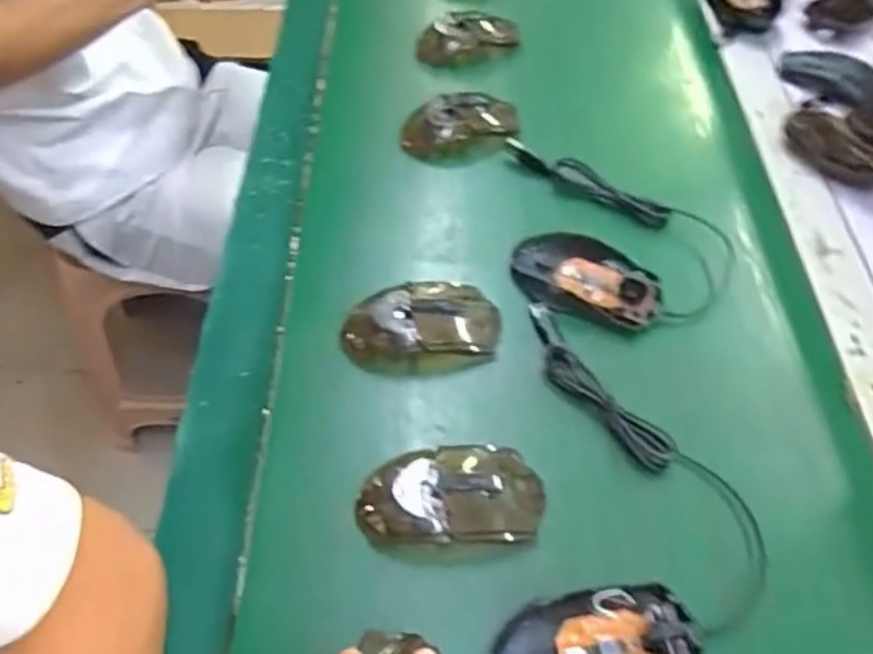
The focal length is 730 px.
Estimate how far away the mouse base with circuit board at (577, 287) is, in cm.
54.6
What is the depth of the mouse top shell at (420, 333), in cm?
50.5
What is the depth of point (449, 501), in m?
0.418
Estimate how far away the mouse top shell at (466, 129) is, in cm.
63.8
